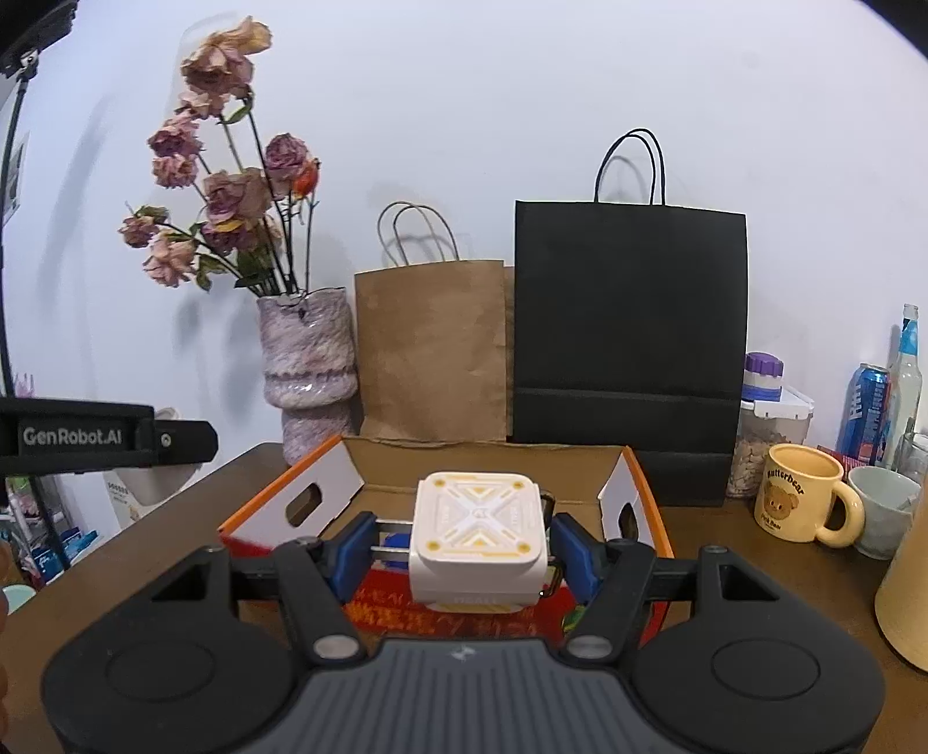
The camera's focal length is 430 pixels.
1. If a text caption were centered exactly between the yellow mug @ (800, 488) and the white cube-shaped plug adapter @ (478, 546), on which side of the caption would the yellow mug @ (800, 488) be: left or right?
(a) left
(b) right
(b)
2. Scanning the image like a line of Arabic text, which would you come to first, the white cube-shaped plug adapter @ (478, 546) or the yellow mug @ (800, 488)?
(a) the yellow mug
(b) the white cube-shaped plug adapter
(a)
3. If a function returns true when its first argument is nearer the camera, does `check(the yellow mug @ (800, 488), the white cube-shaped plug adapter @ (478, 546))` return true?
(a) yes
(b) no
(b)
